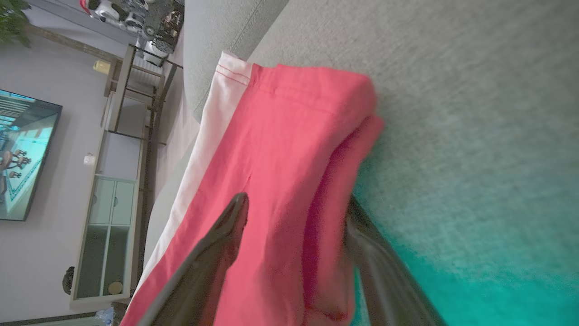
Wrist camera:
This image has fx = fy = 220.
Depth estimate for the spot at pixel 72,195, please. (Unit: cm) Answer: I'd say 191.0 centimetres.
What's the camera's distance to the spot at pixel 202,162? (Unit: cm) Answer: It's roughly 18.0 centimetres from the lens.
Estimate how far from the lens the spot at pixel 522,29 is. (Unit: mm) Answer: Roughly 60 millimetres from the viewpoint.
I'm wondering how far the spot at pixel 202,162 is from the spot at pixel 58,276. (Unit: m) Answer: About 2.353 metres apart.
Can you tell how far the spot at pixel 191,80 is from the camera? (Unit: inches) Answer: Estimated at 18.5 inches.
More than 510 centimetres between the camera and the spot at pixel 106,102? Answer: Nope.
